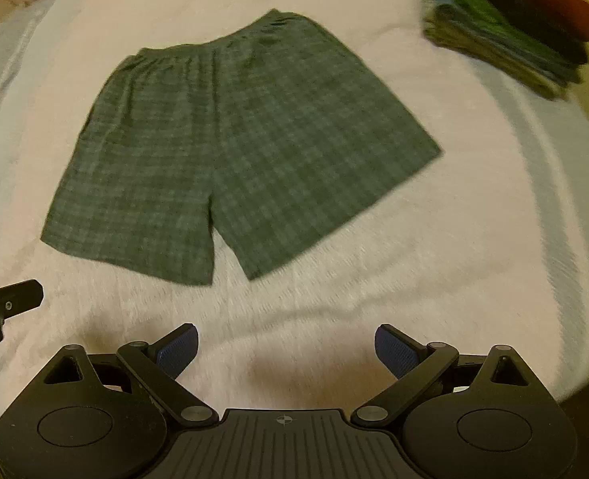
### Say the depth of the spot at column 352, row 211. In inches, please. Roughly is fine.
12

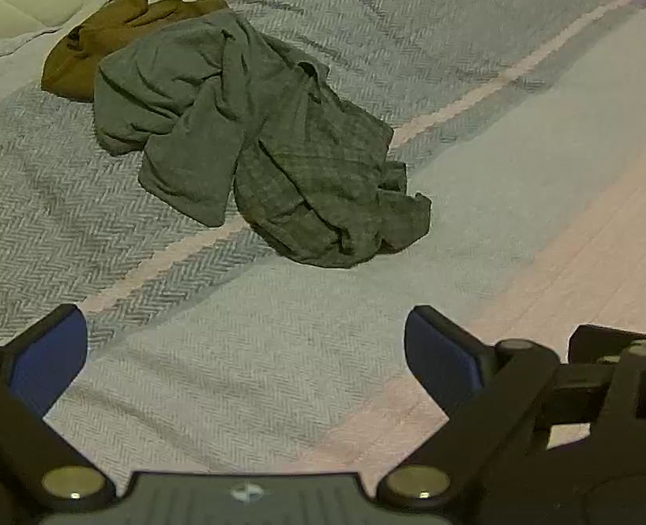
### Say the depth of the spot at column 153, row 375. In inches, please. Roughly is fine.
22

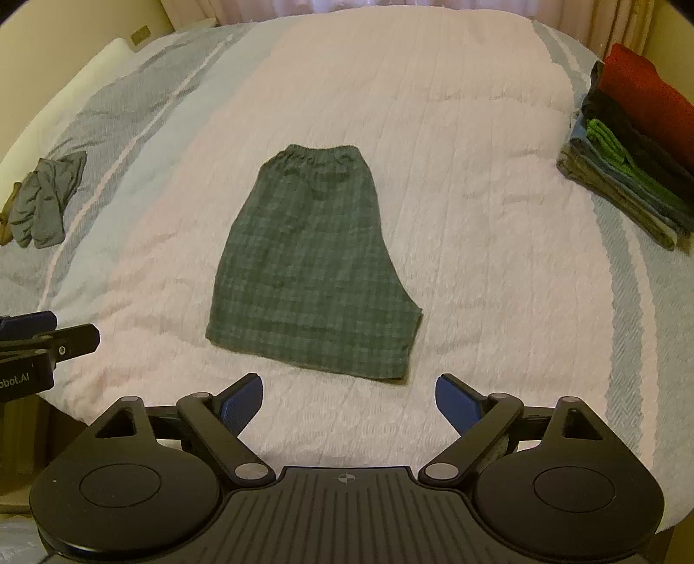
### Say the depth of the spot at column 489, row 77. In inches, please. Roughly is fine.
21

